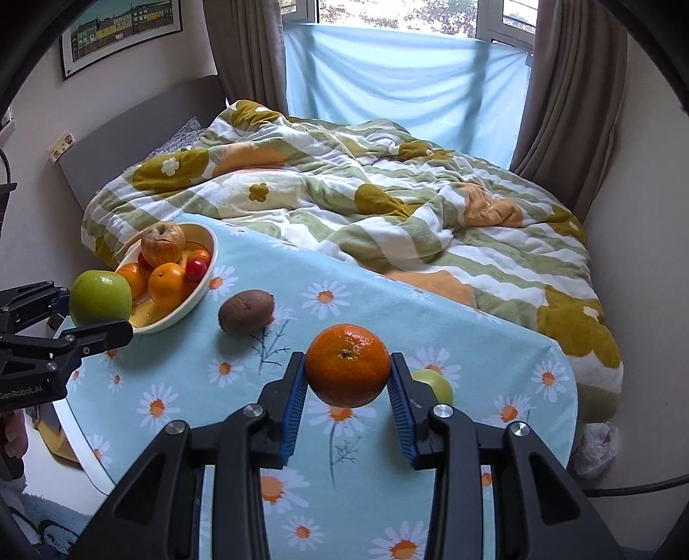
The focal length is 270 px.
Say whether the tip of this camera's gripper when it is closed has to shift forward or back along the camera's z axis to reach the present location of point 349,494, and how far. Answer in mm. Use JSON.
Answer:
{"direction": "forward", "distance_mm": 51}

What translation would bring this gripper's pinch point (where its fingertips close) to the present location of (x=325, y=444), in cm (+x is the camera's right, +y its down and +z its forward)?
(-1.8, 9.7, 8.0)

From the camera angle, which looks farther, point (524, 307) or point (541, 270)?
point (541, 270)

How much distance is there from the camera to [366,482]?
0.614ft

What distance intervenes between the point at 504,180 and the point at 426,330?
3.013ft

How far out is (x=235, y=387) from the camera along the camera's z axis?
0.787ft

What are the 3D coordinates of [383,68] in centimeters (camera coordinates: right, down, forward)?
(19.6, -114.0, 96.3)

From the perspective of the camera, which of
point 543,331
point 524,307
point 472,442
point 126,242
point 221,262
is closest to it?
point 472,442

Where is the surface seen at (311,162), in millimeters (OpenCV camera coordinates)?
(-116, -456, 827)

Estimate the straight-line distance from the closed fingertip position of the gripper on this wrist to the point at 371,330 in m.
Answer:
0.152

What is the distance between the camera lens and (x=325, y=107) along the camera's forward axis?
1251mm

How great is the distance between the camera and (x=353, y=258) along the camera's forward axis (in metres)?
0.511

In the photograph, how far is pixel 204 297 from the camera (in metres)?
0.307

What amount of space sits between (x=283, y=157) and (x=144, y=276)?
0.689 meters

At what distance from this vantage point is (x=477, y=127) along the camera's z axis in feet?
3.300

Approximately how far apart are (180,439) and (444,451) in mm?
77

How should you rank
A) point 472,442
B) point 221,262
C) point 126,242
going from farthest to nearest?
point 126,242
point 221,262
point 472,442

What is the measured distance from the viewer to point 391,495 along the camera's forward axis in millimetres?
178

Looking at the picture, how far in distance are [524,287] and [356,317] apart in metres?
0.428

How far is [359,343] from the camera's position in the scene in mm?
105

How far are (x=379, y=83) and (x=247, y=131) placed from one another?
735 mm

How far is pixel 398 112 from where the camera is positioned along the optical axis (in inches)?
44.27

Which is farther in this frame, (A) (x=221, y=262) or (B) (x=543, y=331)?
(B) (x=543, y=331)

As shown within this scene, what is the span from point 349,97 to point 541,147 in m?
1.009

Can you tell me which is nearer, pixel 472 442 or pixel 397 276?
pixel 472 442

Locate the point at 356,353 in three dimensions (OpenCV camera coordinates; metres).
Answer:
(0.004, 0.023, 0.102)

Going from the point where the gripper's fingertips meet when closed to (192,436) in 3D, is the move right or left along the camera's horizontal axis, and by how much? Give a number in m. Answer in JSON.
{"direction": "left", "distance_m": 0.050}
